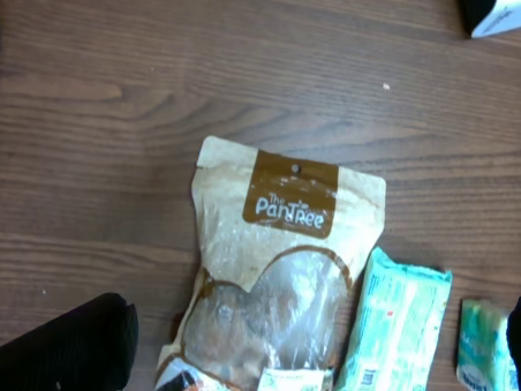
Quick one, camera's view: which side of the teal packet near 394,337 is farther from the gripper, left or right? right
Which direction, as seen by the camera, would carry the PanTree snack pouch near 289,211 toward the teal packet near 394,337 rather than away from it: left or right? right
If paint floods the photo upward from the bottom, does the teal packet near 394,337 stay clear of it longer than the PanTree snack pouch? no
